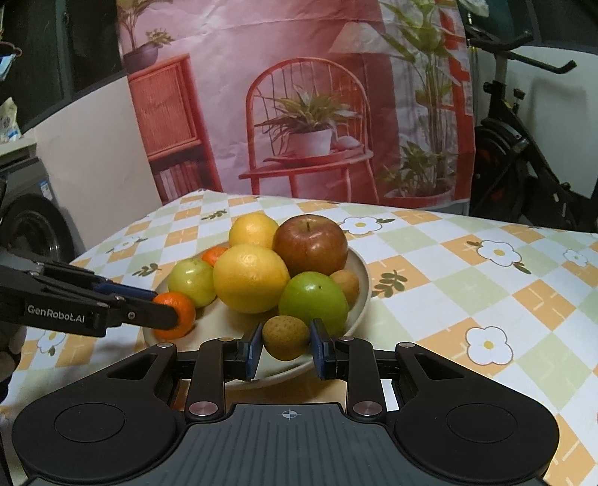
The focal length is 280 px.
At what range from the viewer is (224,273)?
212mm

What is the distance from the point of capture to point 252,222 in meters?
0.27

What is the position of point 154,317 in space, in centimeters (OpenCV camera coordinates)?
(-9.2, 3.9, 17.7)

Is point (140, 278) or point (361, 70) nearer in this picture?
point (140, 278)

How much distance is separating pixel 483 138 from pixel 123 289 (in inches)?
52.16

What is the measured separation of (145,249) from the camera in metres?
0.41

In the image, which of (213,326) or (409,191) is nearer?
(213,326)

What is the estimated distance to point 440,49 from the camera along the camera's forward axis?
69.5 cm

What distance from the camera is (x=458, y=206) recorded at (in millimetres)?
1039

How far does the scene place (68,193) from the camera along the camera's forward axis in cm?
100.0

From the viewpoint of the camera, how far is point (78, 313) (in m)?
0.12

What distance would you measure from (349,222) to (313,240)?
0.533ft

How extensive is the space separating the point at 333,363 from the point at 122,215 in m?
1.31

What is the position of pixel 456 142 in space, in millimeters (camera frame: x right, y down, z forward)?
(680, -474, 890)

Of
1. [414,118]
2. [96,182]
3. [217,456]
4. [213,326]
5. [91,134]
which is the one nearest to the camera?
[217,456]

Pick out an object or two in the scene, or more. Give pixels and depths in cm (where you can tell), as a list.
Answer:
- small brownish-yellow fruit (286, 337): 13.3 cm
- green apple (313, 301): 17.8 cm
- brown fruit (346, 284)

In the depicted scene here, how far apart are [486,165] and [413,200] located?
1.373ft

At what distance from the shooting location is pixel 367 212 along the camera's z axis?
1.268ft
